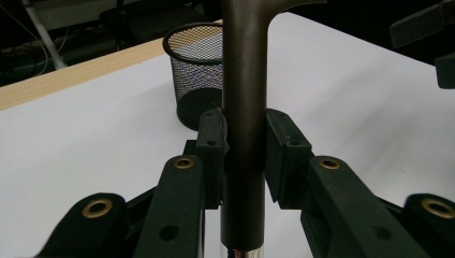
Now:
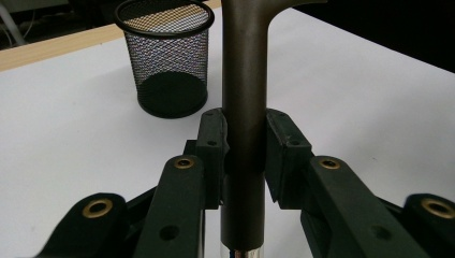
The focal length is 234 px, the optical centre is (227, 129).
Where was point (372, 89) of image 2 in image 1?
[396, 101]
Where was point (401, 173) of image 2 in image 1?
[427, 184]
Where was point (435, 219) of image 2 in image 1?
on the gripper
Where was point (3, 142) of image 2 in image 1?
[68, 153]
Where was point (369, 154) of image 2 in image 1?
[394, 165]
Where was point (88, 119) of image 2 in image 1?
[135, 132]
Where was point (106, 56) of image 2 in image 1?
[145, 74]
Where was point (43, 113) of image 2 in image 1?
[97, 127]
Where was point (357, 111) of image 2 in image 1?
[381, 123]
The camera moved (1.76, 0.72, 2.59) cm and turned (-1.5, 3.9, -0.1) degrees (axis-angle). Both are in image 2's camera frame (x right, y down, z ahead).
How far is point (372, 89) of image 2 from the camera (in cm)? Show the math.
Same point in image 1: (396, 101)
Lens distortion: small
With the camera's turn undone = (396, 101) rotated by (1.5, -3.9, 0.1) degrees = (373, 96)
Parallax in y = 96 - 89 = 7 px, too small to triangulate
Depth ≈ 33.2 cm
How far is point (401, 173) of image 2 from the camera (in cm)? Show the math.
Same point in image 1: (427, 184)
Lens distortion: small
With the camera's turn undone = (427, 184) rotated by (1.5, -3.9, 0.1) degrees = (400, 175)
Parallax in y = 175 - 173 = 2 px, too small to triangulate
Depth ≈ 23.6 cm
